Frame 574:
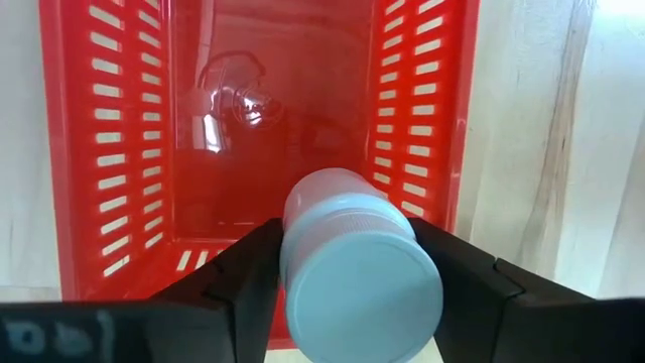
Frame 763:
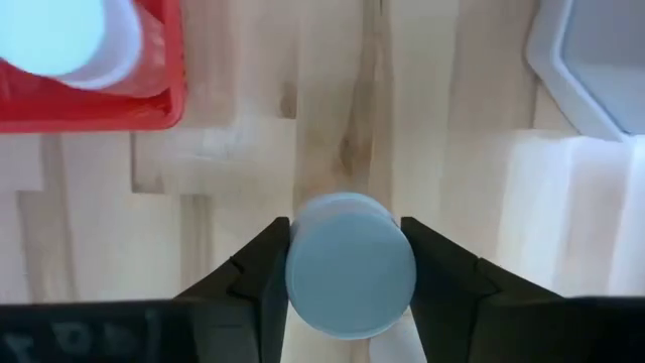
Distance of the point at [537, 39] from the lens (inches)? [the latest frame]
7.3
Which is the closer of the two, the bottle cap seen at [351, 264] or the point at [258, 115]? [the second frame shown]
bottle cap seen at [351, 264]
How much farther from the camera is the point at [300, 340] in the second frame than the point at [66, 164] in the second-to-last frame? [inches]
4.7
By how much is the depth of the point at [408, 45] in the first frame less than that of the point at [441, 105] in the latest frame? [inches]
2.7
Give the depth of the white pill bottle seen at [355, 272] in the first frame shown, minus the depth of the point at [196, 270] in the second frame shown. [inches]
-4.8
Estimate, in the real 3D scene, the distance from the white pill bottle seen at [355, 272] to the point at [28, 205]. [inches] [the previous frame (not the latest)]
5.8
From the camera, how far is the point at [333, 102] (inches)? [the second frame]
7.3
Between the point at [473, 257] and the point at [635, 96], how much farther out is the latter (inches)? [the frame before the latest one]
3.9
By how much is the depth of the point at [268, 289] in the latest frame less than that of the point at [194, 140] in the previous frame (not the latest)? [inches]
2.7
